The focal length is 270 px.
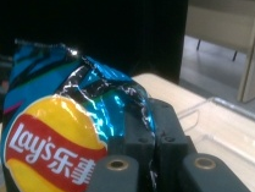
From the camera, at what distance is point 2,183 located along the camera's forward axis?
19.2cm

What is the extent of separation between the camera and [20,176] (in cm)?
10.5

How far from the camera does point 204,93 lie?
1.882 meters

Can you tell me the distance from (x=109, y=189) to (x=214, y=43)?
6.112ft

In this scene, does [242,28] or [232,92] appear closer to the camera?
[242,28]

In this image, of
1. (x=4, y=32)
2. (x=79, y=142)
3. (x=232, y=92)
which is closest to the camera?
(x=79, y=142)

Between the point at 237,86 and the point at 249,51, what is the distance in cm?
41.4

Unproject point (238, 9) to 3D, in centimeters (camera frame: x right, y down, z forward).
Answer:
(64.9, -50.6, 157.6)

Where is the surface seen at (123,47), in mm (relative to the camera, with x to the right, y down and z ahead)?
(-23, -286, 1573)

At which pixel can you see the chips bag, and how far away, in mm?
(59,140), 101 mm

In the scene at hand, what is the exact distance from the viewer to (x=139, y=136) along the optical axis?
0.278 feet

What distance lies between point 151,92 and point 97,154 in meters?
0.532

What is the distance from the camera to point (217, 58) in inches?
95.87

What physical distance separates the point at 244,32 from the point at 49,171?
1.709 metres

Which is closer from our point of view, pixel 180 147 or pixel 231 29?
pixel 180 147

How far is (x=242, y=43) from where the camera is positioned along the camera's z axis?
1628mm

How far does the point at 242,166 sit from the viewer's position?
0.410m

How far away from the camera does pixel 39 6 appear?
1216 mm
